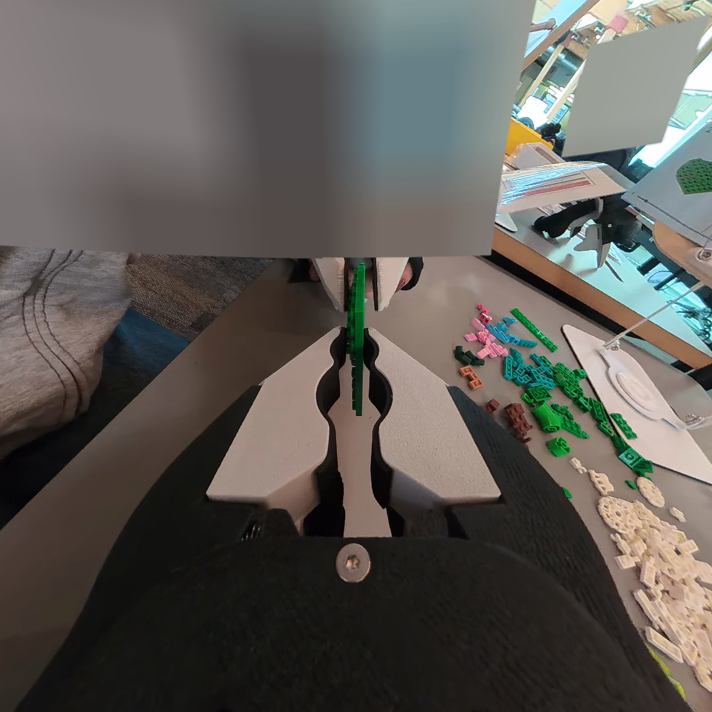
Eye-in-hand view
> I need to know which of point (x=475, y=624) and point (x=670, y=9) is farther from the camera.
point (x=670, y=9)
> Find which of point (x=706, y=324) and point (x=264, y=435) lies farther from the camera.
point (x=706, y=324)
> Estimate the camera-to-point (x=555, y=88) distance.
445.3 centimetres
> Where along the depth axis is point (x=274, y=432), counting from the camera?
7.9 centimetres
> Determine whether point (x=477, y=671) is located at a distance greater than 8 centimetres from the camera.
no
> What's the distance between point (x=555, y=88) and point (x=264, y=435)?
664.7 centimetres
